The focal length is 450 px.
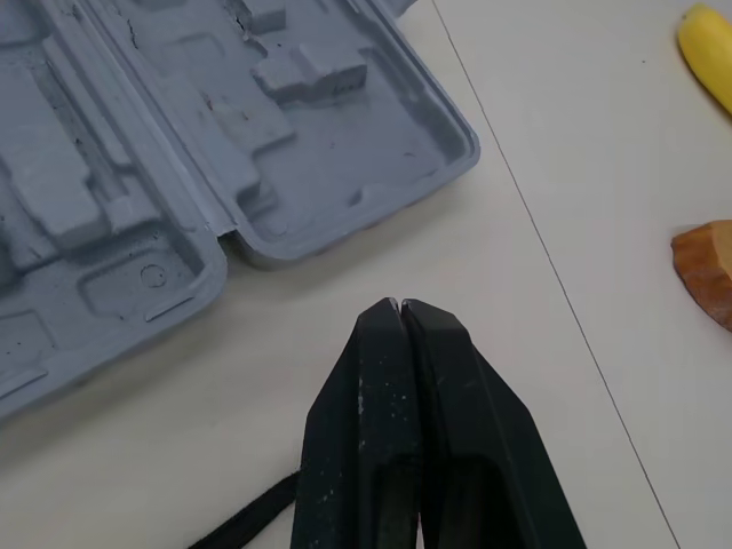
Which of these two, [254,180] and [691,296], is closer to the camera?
[254,180]

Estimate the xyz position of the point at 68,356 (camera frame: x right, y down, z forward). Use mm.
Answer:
(-84, 21, 124)

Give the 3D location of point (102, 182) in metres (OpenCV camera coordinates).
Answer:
(-0.086, -0.032, 0.143)

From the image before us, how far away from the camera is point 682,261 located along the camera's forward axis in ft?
0.833

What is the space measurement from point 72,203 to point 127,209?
1.6 centimetres

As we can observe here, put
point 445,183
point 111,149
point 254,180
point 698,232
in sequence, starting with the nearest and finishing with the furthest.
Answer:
point 111,149 → point 254,180 → point 445,183 → point 698,232

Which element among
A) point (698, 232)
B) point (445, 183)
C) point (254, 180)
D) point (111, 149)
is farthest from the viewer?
point (698, 232)

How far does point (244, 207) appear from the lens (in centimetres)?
16.5

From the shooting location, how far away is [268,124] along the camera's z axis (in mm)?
183

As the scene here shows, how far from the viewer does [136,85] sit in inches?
6.52

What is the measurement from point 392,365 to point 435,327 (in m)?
0.012

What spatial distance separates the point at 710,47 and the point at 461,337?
0.377m

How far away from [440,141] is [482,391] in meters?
0.165

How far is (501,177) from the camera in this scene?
0.228 m

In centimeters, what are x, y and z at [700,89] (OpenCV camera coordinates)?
(26.1, -15.0, 34.5)

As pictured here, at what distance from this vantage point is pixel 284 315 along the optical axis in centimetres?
16.1

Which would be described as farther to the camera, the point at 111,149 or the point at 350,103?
the point at 350,103

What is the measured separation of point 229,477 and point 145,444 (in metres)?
0.027

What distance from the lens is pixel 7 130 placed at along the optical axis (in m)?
0.141

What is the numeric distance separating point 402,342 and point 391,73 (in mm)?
176

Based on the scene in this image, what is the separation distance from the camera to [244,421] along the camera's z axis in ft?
0.477

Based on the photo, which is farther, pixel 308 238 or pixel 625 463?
pixel 625 463

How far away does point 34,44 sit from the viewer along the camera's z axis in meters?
0.152
